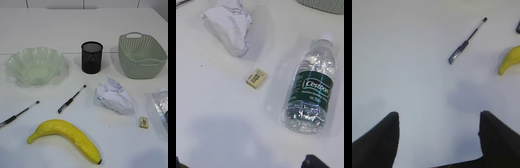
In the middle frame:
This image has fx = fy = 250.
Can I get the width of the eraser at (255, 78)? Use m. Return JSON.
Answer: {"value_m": 0.035}
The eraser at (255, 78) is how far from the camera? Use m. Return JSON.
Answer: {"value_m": 0.418}
